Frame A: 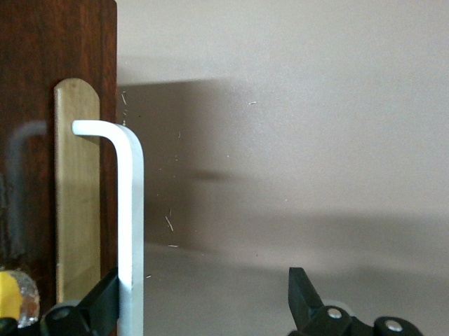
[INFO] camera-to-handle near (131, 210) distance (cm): 12.8
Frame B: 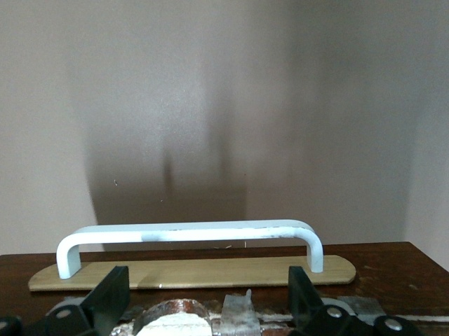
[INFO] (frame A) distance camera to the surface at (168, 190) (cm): 28.5
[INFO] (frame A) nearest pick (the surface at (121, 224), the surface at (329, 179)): surface at (121, 224)
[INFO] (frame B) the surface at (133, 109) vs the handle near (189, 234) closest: handle near (189, 234)
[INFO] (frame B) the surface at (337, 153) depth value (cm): 28.9
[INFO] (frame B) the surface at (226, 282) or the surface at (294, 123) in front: surface at (226, 282)
